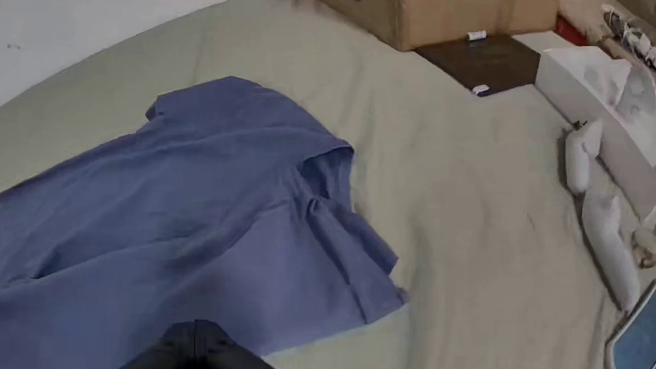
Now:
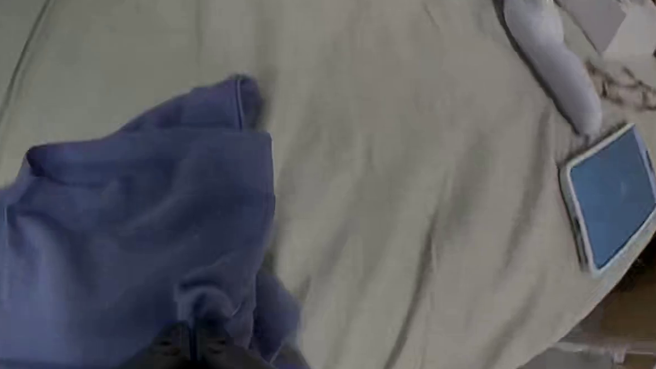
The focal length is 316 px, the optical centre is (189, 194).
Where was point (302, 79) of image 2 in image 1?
[452, 308]
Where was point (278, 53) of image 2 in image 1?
[432, 279]
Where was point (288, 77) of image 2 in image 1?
[441, 305]
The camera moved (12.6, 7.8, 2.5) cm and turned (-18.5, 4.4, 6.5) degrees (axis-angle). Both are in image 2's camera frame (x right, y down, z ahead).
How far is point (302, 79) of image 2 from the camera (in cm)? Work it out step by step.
Match in image 1: (452, 308)
Lens distortion: too large to triangulate
Depth by eye ≈ 19.3 cm
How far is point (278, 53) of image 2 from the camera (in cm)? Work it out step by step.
Match in image 1: (432, 279)
Lens distortion: too large to triangulate
Depth by eye ≈ 20.7 cm
